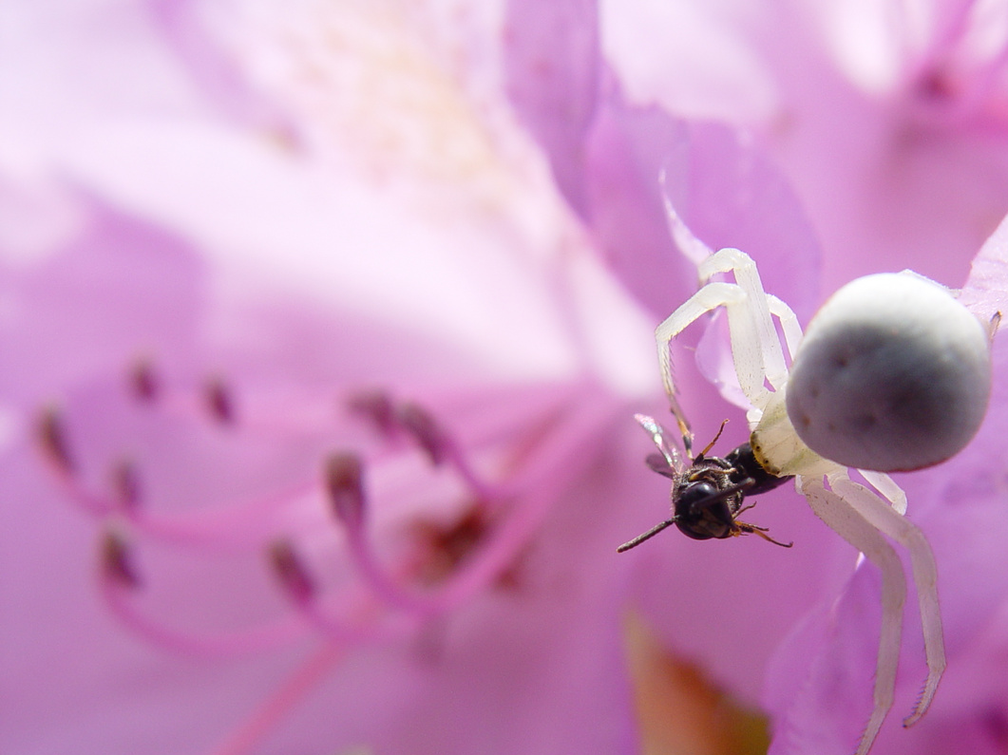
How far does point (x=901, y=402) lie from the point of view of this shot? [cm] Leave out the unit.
5.9
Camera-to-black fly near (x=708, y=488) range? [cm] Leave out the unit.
7.1
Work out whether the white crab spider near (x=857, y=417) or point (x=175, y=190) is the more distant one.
point (x=175, y=190)
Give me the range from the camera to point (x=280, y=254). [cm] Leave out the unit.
9.2
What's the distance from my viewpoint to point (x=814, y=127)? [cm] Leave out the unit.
8.3
